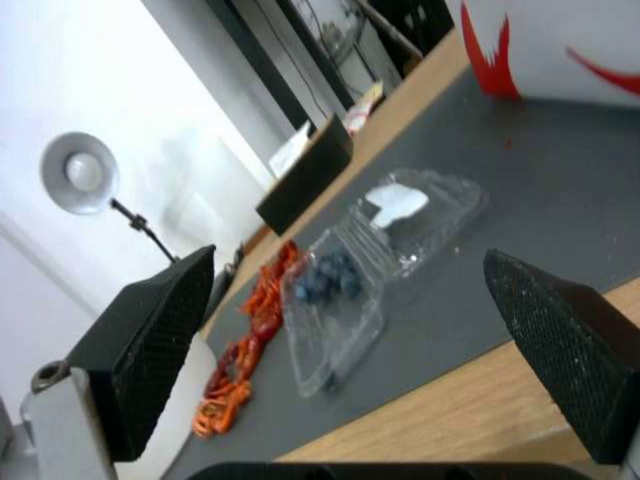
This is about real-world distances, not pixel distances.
point-to-point distance pixel (x=120, y=341)–pixel (x=600, y=92)	29.6 centimeters
pixel (x=600, y=92) distance from lens	22.0 centimeters
closer one (pixel (x=120, y=341), pixel (x=161, y=179))	pixel (x=120, y=341)
